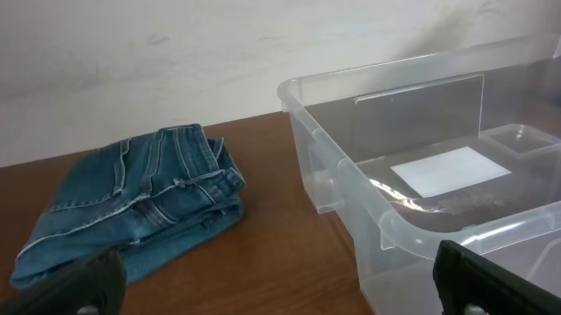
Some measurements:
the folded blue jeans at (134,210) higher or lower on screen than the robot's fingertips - Higher
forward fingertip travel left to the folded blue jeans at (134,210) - 7.0 inches
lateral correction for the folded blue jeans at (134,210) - Left
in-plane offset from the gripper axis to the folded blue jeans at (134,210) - Left 5.6 inches; down 4.7 inches
